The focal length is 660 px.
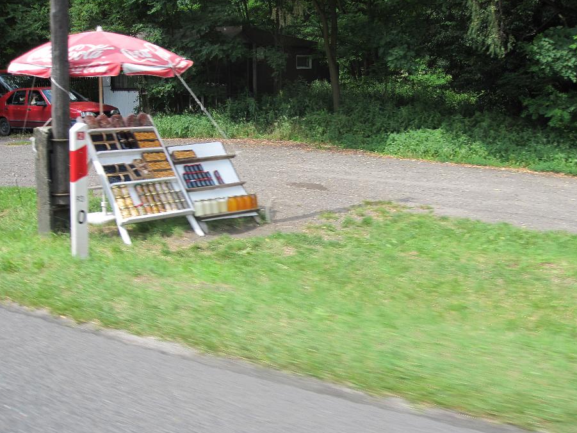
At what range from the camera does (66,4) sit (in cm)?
923

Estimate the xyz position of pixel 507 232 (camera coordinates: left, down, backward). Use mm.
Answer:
(-3353, 240, -10091)

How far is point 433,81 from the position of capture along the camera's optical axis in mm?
27060

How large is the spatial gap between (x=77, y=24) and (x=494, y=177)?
18.0 m

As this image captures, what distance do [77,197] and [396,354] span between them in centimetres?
465

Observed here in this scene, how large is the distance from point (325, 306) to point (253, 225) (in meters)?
4.56

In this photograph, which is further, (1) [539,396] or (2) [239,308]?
(2) [239,308]

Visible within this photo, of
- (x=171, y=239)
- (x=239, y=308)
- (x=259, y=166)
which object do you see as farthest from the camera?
(x=259, y=166)

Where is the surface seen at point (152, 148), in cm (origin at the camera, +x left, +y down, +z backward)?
(217, -107, -1058)

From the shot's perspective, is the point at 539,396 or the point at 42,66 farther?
the point at 42,66

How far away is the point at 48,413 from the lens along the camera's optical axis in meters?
4.12

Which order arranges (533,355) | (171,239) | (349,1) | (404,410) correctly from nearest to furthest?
(404,410) < (533,355) < (171,239) < (349,1)

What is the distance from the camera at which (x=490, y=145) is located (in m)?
18.8

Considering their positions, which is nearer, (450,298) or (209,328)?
(209,328)

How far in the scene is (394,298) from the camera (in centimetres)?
693

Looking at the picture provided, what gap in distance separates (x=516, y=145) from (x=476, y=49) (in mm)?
5239

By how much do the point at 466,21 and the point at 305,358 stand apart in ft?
67.0

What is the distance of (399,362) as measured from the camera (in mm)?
4905

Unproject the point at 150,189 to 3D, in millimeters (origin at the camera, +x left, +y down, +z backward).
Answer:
(2094, -404, -10128)

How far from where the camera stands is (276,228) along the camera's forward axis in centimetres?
1056

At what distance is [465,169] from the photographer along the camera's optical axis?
55.1ft

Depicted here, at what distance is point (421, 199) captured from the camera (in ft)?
42.0

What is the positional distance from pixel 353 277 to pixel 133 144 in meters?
4.75
